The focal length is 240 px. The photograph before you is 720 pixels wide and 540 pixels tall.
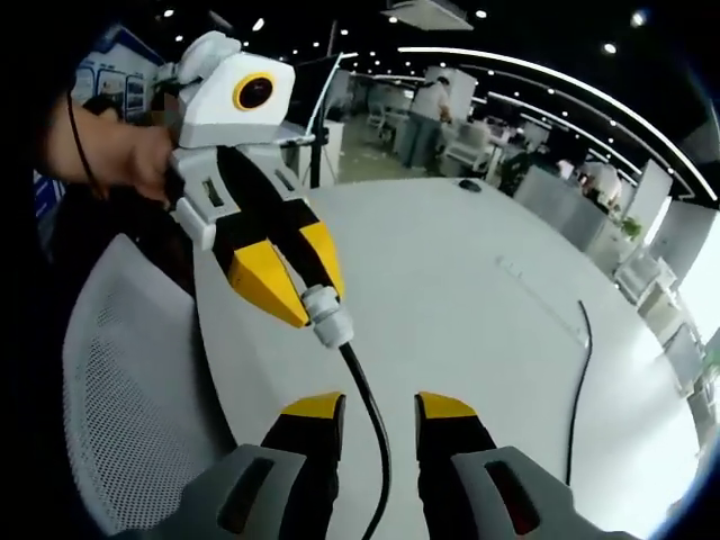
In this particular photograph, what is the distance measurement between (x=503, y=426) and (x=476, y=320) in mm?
180

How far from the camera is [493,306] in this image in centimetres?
38.8

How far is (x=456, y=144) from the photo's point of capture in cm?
257.8

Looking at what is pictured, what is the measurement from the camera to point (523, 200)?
907mm

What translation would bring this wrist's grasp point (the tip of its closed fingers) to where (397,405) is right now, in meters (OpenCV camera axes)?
(0.027, 0.082, 0.120)

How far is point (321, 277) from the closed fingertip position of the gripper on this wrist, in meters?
0.071

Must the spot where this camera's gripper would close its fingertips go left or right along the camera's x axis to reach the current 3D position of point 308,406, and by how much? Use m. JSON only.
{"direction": "left", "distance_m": 0.029}

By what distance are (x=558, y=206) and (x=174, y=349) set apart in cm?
129.5

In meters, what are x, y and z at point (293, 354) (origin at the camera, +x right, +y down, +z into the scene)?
(-0.094, 0.092, 0.271)

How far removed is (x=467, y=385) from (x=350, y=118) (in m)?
5.731

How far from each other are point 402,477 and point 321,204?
0.558 m

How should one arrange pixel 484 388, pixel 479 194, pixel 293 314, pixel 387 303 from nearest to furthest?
pixel 293 314, pixel 484 388, pixel 387 303, pixel 479 194

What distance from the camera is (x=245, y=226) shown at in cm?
11.1

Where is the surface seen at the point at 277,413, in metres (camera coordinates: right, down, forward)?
(-0.100, 0.144, 0.214)

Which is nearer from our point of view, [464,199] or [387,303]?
[387,303]

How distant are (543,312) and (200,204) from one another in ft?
1.826

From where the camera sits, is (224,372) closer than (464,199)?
Yes

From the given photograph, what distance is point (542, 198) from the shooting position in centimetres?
83.6

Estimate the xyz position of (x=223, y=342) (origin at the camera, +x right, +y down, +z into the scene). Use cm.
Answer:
(-19.1, 8.1, 26.0)

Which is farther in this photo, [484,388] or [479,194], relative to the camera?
[479,194]

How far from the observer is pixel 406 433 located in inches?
8.70

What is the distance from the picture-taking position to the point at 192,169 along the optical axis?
10.1cm

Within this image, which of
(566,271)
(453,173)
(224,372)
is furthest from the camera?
(453,173)

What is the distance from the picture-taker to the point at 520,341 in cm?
33.8

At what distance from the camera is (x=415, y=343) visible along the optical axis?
1.022ft

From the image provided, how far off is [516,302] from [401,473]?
0.376 meters

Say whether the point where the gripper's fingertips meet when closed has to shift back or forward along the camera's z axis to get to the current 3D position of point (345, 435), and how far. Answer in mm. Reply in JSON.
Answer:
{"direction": "forward", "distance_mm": 85}
